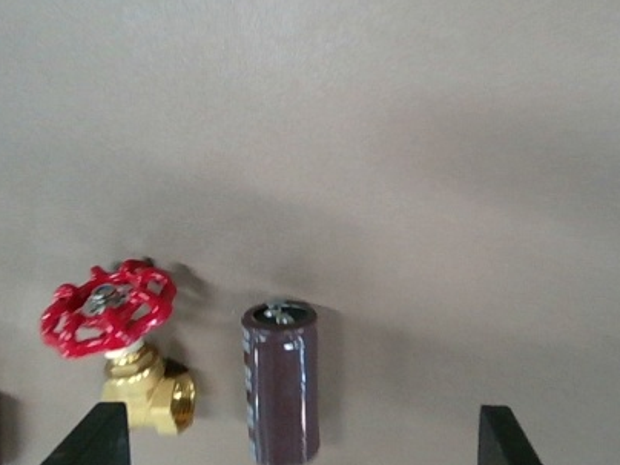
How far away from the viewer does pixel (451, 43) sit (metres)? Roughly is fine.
0.21 meters, roughly.
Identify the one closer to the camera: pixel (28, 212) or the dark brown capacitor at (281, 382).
Closer: the dark brown capacitor at (281, 382)
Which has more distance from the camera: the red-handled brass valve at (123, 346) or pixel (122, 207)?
Probably pixel (122, 207).
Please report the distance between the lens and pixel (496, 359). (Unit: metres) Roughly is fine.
Roughly 0.24 meters from the viewpoint.
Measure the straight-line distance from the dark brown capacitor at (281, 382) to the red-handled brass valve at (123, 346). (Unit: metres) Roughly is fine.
Around 0.06 meters.
